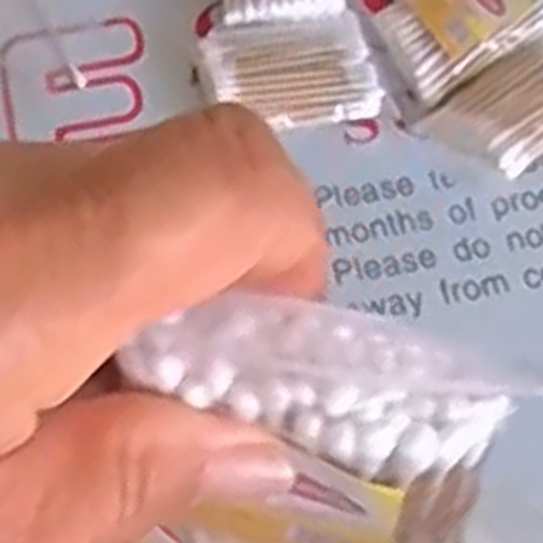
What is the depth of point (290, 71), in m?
0.557
